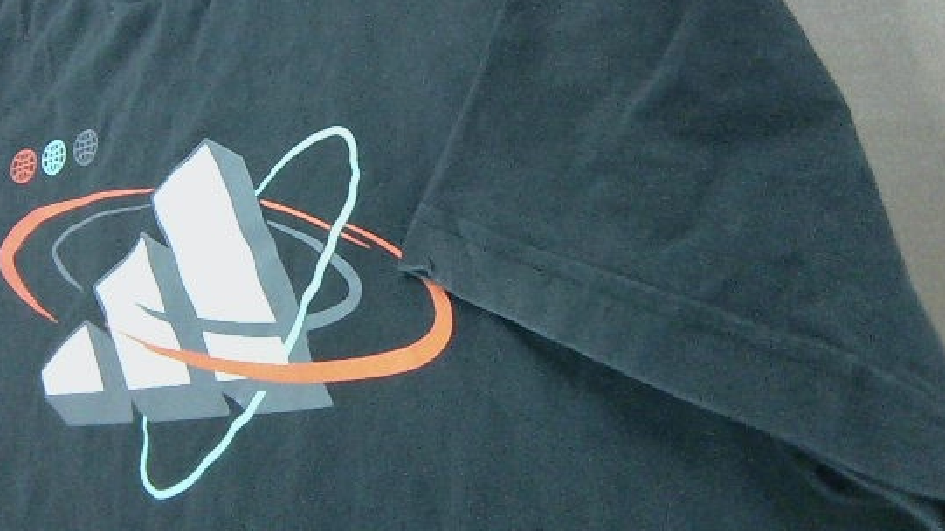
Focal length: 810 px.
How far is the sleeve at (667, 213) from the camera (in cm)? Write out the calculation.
Physical span ≈ 12.9 cm
Opposite edges: (465, 299), (854, 134)
Span in the image = √((854 − 465)² + (299 − 134)²) = 423 px
Distance from the camera = focal length × physical span / span in the image = 810 × 12.9 / 423 = 24.7 cm
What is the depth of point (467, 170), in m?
0.277
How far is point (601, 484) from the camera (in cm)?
24.1
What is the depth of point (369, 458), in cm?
28.0
